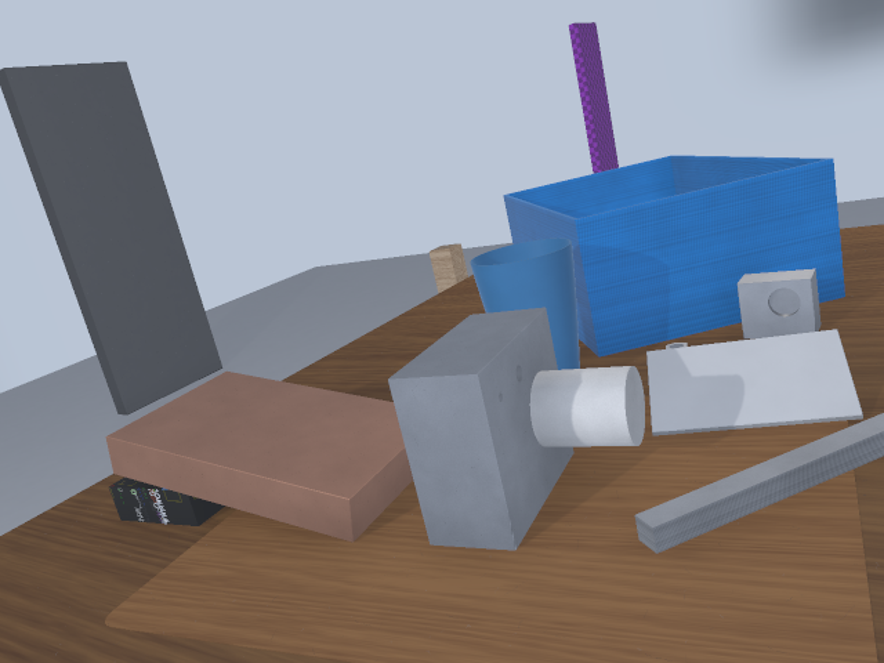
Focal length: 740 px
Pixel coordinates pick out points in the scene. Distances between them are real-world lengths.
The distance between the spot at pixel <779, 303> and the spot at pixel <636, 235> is 142 mm.
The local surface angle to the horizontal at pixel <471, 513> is 90°.
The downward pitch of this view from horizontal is 15°.
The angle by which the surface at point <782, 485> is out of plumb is 0°.
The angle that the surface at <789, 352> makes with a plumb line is 60°.
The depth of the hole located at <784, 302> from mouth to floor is 6 mm.
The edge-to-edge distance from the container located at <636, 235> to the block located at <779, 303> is 21 mm.
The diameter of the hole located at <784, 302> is 27 mm.
